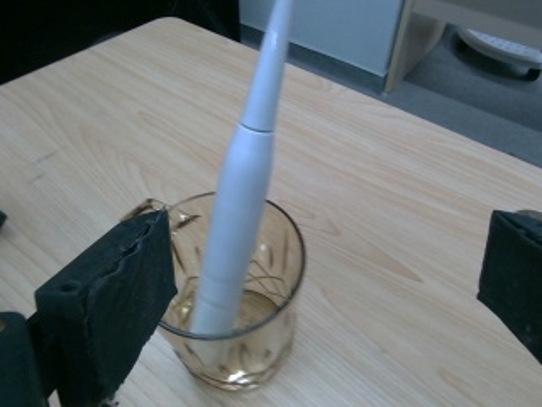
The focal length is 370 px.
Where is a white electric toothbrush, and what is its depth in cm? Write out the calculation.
Pixel: (243, 187)
Edge pixels: (224, 163), (270, 172)
Span in pixels = sqrt((270 - 224)^2 + (172 - 163)^2) = 47 px
Actual span ≈ 2.1 cm
Depth = focal length * actual span / span in pixels = 370 * 2.1 / 47 = 16.5 cm
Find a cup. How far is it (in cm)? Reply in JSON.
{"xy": [249, 351], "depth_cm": 16.2}
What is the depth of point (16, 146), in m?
0.346
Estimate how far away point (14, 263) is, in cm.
26.7
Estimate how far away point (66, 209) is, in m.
0.300
